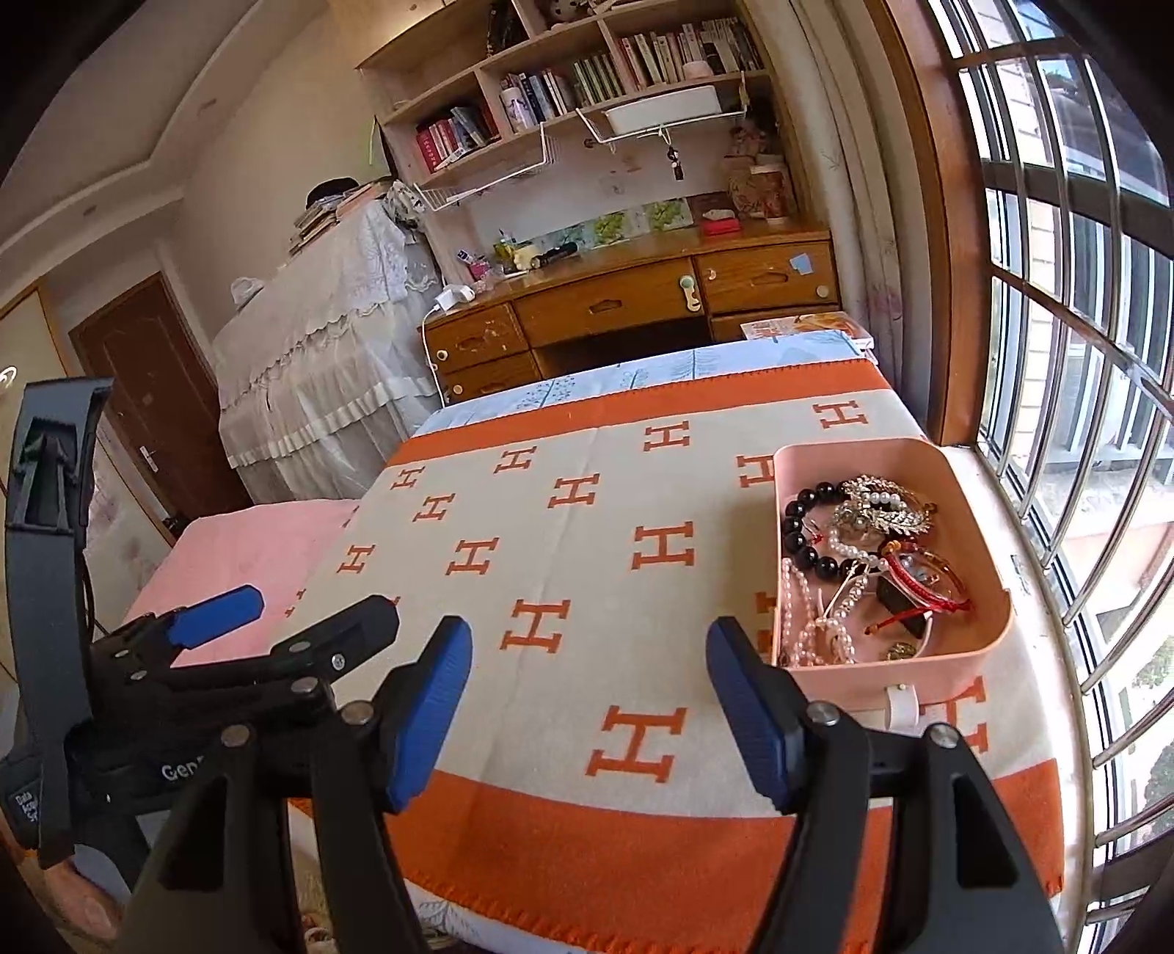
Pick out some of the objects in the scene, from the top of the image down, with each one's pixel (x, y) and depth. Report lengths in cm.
wooden desk: [649, 295], 101.8 cm
black bead bracelet: [804, 555], 25.9 cm
pink jewelry box: [960, 643], 17.8 cm

